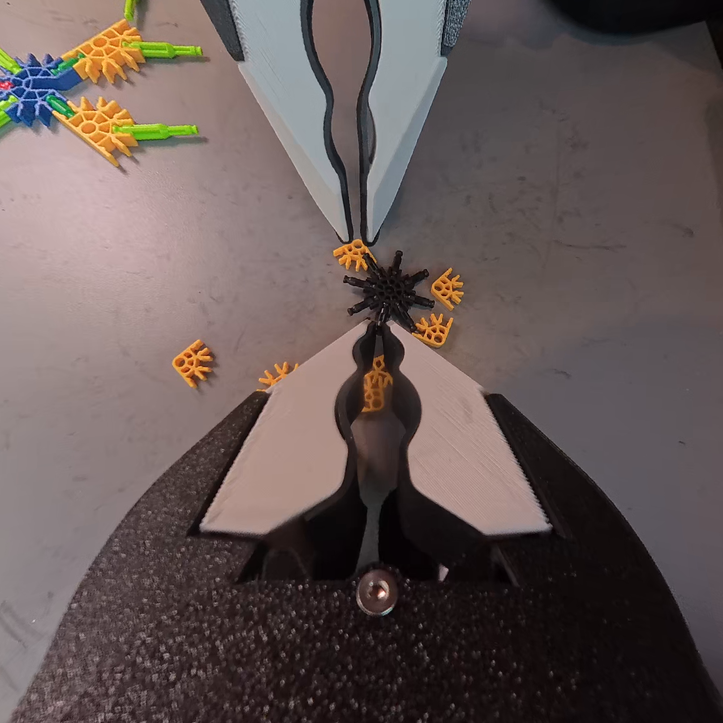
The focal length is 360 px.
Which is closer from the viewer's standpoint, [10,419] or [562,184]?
[10,419]

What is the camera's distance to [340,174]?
0.129m

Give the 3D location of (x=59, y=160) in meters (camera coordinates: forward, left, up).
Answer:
(0.179, 0.139, 0.094)

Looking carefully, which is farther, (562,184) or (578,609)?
(562,184)

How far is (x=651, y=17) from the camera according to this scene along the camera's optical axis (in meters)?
0.195

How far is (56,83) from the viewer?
186 millimetres

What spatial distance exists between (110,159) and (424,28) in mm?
152

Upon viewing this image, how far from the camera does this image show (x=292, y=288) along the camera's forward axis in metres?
0.163

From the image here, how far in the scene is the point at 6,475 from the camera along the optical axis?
14.3 centimetres

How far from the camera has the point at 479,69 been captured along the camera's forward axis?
0.197 m

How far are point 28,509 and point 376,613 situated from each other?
0.501ft

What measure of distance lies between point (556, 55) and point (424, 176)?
4.61 inches

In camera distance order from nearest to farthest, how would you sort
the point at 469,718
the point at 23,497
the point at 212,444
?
the point at 469,718 → the point at 212,444 → the point at 23,497

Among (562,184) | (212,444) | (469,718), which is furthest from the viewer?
(562,184)

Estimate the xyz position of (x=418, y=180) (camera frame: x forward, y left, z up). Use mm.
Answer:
(178, -30, 90)

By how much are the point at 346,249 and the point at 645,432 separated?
0.152 meters

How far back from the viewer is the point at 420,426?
86 millimetres

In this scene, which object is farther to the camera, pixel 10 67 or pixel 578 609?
pixel 10 67

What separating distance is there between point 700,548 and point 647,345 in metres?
0.084

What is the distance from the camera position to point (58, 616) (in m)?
0.131

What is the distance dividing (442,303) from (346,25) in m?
0.173

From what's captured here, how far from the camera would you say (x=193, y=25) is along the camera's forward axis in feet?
0.663

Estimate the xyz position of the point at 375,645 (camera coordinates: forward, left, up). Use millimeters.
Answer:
(47, -2, -37)
